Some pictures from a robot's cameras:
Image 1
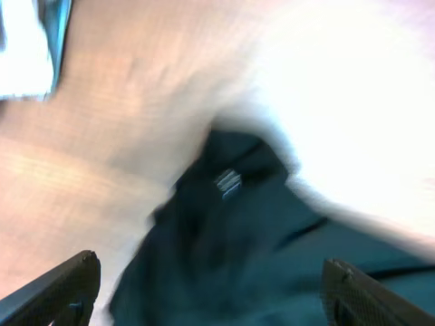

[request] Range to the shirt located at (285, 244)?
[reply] Looks like 32.2 cm.
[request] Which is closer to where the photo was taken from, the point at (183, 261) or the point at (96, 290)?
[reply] Should be the point at (96, 290).
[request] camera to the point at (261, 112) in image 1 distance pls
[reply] Looks like 30.9 cm.
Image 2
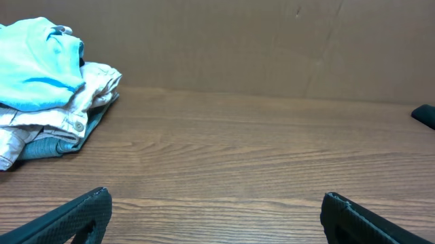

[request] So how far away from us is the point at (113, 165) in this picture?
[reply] Around 33.7 cm.
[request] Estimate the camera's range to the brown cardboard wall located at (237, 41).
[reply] About 54.7 cm.
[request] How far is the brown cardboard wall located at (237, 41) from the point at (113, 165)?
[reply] Roughly 39.9 cm.
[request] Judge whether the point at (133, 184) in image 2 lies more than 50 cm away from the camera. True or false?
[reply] False
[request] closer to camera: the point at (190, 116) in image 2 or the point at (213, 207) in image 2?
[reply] The closer one is the point at (213, 207) in image 2.
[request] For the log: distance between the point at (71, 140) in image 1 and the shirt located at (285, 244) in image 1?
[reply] roughly 26.5 cm
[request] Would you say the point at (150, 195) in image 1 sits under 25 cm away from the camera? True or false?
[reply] False
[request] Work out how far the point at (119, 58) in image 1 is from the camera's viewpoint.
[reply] Approximately 31.5 cm.
